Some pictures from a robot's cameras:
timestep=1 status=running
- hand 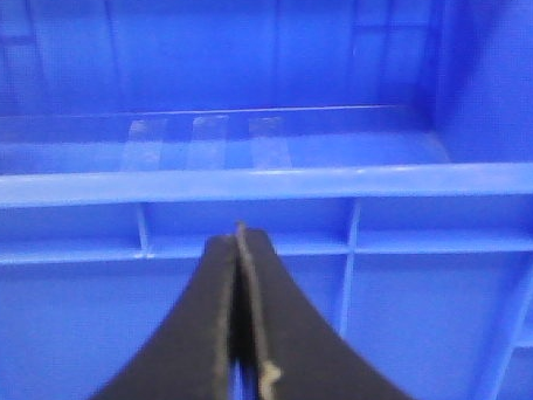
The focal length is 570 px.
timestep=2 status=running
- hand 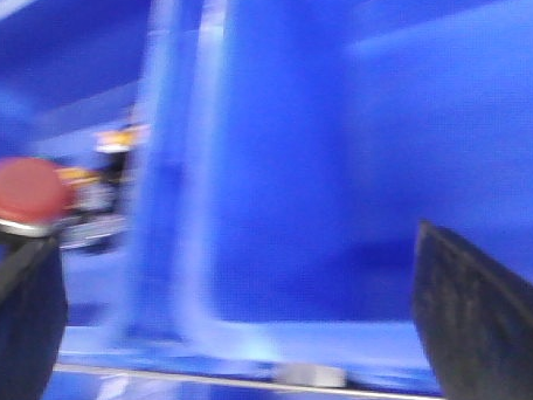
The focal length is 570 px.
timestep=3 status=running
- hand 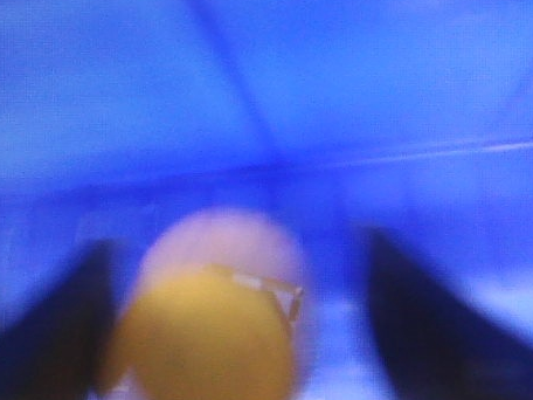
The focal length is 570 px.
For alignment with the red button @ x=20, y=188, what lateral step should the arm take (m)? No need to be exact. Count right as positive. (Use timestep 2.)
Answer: -0.09
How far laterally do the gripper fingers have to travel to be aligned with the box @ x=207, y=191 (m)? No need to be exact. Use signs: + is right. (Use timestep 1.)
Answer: -0.01
